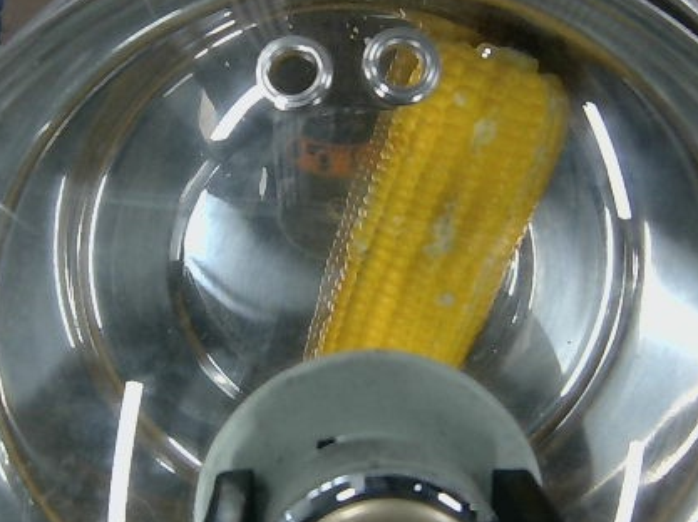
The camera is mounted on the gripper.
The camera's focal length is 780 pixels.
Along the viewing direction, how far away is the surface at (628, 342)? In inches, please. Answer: approx. 9.5 in
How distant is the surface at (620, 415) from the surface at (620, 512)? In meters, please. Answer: approx. 0.028 m
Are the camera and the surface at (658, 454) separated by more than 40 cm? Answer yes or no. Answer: no
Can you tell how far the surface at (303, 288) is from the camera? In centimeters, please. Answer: approx. 24.2 cm
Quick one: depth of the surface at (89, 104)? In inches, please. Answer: approx. 7.6 in
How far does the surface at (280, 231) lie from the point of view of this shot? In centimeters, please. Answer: approx. 23.7 cm
